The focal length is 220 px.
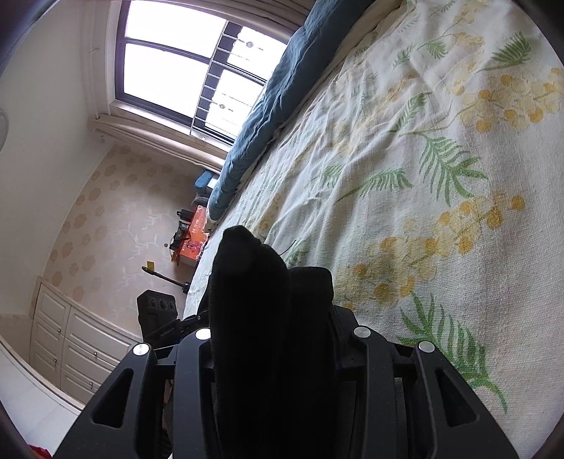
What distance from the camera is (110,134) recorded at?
1757 millimetres

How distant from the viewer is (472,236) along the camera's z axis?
2.31 inches

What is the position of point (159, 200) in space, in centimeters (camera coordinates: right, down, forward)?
(-140.1, -34.1, 220.4)

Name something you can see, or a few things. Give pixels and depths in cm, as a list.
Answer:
- dark teal quilt (278, 101): 49.2 cm

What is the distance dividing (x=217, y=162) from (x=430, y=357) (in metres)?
2.209

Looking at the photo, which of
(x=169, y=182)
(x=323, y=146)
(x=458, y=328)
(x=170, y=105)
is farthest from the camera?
(x=169, y=182)

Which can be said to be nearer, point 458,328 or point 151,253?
point 458,328

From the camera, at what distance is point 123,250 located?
1.869 metres

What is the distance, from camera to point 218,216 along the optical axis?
3.762 ft

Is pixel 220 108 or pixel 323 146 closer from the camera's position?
pixel 323 146

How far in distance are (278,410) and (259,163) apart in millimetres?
714

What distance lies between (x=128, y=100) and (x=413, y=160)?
8.735 feet

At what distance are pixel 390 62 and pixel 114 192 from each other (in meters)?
2.754

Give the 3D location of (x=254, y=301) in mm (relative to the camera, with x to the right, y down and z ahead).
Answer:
(-8, 22, 64)

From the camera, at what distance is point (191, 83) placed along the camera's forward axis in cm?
147.1

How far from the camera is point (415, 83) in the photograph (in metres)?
0.125

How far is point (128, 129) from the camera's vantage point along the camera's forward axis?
1.716 metres

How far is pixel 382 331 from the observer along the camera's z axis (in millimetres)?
80
